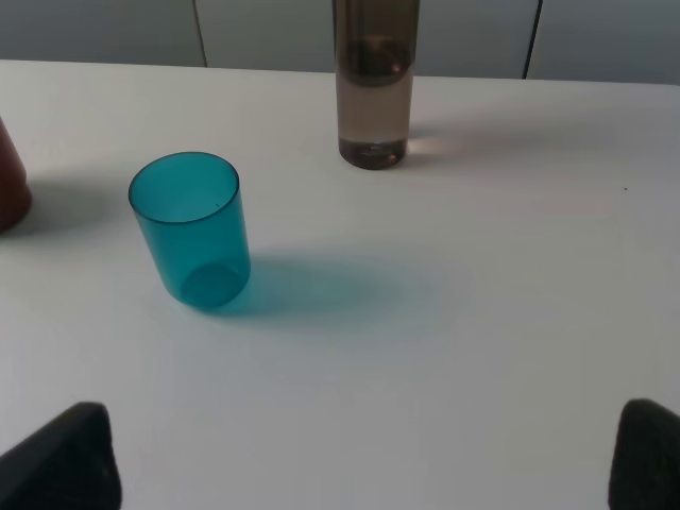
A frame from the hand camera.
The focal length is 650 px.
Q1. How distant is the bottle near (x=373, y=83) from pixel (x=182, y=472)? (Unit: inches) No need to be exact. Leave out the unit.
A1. 12

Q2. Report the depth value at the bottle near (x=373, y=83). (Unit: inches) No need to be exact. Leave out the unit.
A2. 20

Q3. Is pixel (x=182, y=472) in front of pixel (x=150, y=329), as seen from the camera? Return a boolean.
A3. true

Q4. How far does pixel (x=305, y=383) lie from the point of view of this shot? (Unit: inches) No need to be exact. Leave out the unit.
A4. 17

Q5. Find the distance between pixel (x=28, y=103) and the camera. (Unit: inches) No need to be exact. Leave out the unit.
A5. 25

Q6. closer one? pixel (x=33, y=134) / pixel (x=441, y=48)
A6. pixel (x=33, y=134)

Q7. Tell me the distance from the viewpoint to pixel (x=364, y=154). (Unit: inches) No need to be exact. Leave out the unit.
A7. 22

